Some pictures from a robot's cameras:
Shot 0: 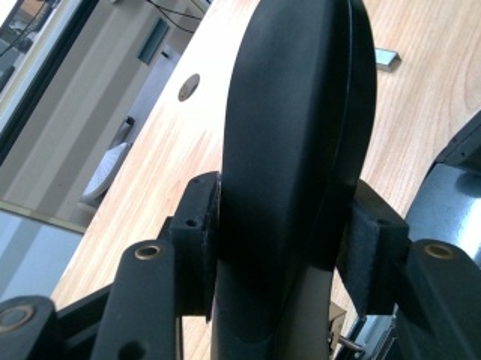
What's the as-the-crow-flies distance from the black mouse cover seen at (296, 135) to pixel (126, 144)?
2.04 m
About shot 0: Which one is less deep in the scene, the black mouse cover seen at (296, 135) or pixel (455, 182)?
The black mouse cover seen at (296, 135)
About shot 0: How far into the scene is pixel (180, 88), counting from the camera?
0.52 m
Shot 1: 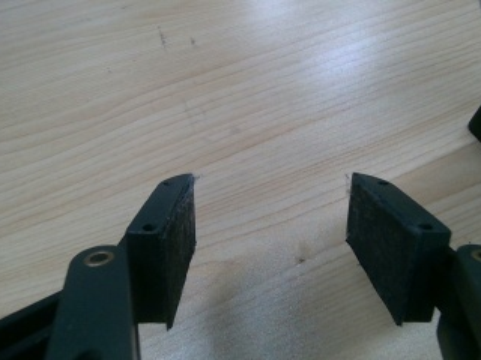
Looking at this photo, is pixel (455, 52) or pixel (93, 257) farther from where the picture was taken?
Pixel (455, 52)
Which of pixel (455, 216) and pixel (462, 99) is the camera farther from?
Pixel (462, 99)
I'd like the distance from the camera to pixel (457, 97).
0.17 m
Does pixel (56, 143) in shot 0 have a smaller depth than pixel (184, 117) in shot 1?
No
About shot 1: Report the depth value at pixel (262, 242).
0.14 m
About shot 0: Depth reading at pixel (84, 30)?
1.31 m
